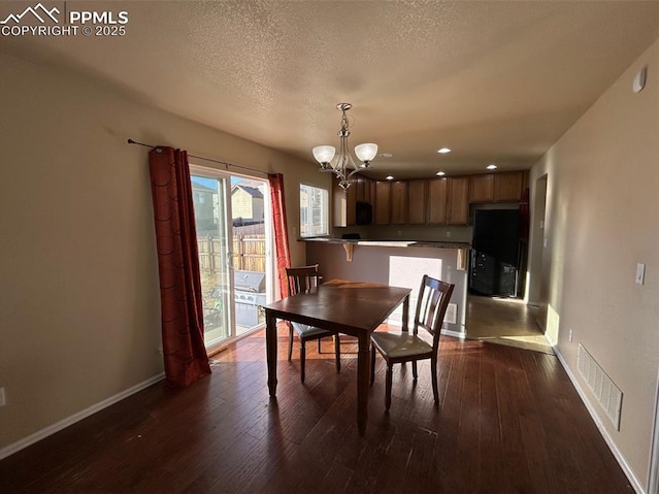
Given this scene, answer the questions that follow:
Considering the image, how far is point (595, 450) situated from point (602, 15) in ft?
7.75

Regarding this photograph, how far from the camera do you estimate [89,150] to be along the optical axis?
6.65 feet

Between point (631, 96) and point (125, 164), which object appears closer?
point (631, 96)

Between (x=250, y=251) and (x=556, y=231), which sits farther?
(x=250, y=251)

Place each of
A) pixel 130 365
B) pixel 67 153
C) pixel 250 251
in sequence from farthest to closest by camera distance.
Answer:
pixel 250 251 → pixel 130 365 → pixel 67 153

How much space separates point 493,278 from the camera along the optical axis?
538 centimetres

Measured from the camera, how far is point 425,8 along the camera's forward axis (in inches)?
51.0

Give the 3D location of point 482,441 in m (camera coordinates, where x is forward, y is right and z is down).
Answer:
(1.83, 0.96, 1.22)

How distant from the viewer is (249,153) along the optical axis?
339 centimetres

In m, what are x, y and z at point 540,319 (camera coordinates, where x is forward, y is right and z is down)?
(3.86, 2.79, 0.95)

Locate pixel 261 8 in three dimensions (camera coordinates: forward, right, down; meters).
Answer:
(1.30, -0.30, -1.07)

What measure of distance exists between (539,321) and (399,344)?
9.18ft

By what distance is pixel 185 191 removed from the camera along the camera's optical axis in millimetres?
2527

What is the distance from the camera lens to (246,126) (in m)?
2.87

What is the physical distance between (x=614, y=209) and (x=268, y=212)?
326cm

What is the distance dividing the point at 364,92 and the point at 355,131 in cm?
95

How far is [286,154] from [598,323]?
3657 millimetres

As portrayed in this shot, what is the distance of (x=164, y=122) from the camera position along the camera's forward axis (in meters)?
2.50

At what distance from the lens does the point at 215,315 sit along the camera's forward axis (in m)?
3.24

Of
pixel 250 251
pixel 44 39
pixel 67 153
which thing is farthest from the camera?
pixel 250 251

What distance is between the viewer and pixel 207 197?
10.0 ft

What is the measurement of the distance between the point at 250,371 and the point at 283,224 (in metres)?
1.80

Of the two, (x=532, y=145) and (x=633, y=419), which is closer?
(x=633, y=419)
